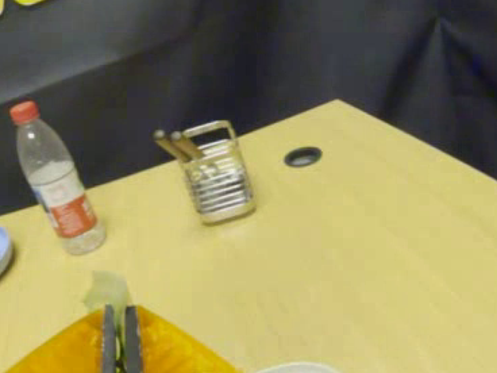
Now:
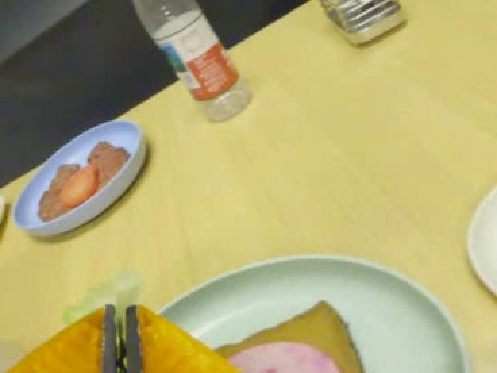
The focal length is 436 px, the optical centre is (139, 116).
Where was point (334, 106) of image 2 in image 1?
[156, 267]
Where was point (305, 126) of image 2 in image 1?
[126, 279]
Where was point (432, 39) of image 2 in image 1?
[271, 225]
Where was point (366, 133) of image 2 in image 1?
[164, 302]
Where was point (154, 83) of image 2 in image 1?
hidden
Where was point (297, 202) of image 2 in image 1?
hidden
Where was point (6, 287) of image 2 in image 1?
out of view
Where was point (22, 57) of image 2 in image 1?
out of view
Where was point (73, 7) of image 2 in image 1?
out of view
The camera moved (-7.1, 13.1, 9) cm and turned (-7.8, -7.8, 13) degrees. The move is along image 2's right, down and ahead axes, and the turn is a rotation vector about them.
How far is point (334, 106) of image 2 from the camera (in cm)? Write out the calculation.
Same point in image 1: (156, 267)
Lens distortion: too large to triangulate
Depth by eye ~ 40.6 cm
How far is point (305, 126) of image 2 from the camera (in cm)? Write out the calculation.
Same point in image 1: (126, 279)
Lens distortion: too large to triangulate
Depth by eye ~ 40.7 cm
